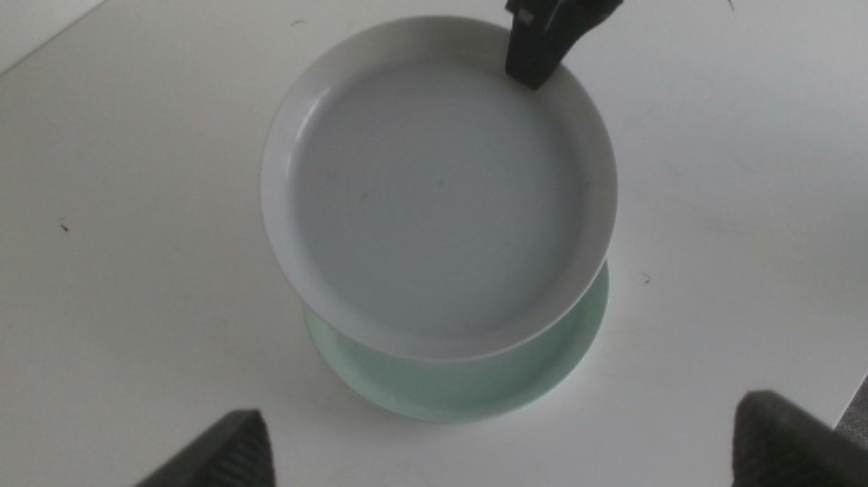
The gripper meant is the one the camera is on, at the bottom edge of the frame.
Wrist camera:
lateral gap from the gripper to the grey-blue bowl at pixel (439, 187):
left by 2.6 centimeters
